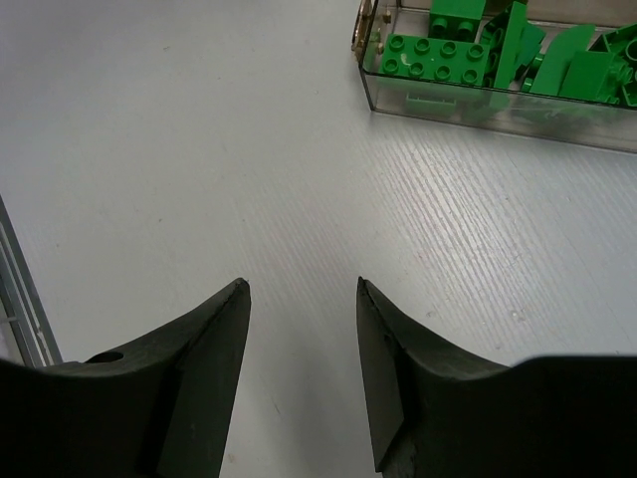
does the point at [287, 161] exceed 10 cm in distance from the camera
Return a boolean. True
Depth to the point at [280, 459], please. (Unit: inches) 11.0 in
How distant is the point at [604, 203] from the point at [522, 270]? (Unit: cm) 6.5 cm
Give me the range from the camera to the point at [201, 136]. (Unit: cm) 31.1 cm
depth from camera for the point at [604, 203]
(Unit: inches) 9.6 in
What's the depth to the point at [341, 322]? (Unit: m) 0.276 m
